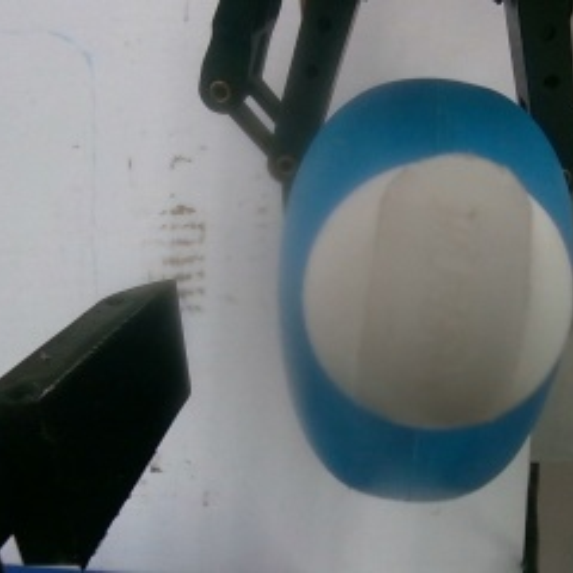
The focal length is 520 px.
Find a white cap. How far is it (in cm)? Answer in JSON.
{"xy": [435, 287], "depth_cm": 6.2}
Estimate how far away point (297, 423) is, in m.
0.353
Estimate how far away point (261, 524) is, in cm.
35.9
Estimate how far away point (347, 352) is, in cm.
6.7
